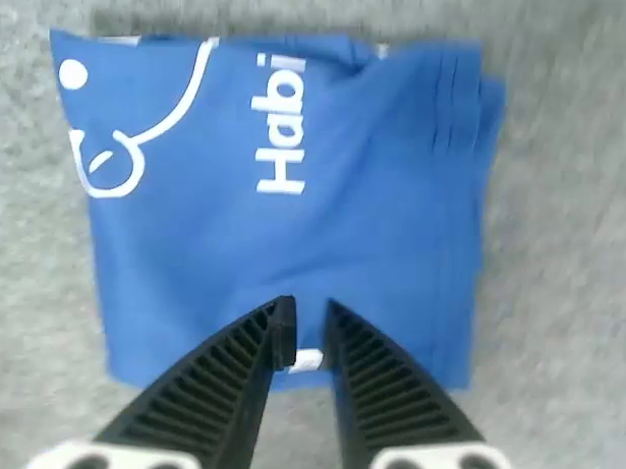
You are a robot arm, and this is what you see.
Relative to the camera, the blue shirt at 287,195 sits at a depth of 19.6 centimetres.
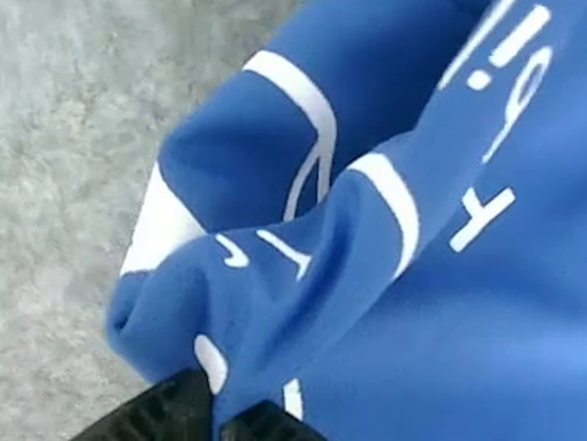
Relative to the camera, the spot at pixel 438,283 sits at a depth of 16.4 centimetres.
